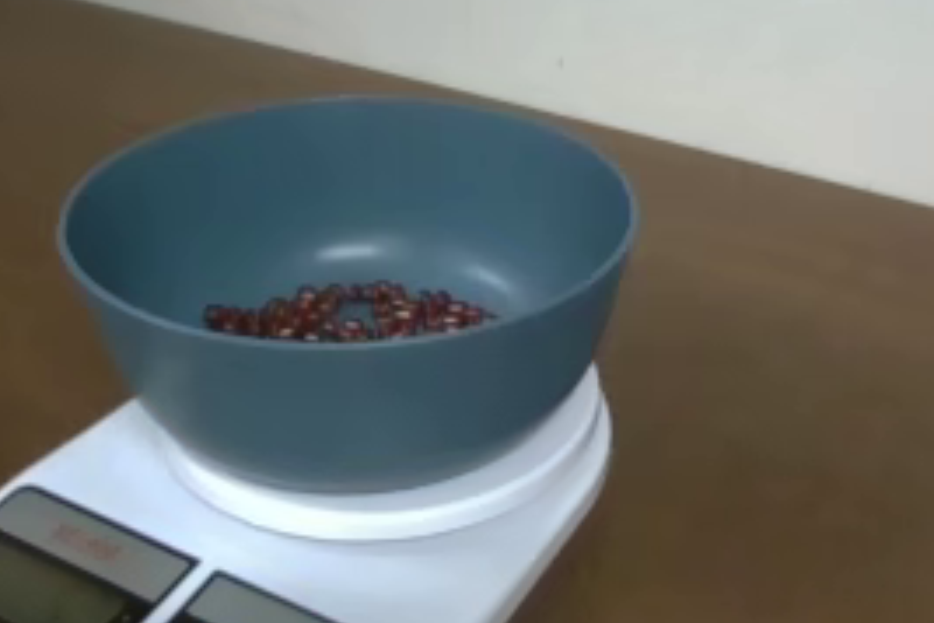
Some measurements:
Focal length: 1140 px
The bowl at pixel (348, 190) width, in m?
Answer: 0.136 m
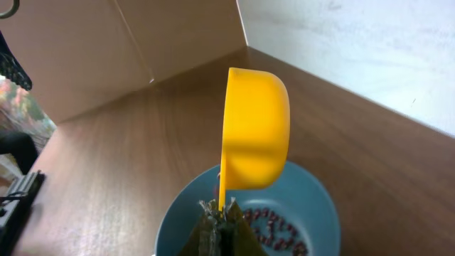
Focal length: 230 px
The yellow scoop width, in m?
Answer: 0.029 m
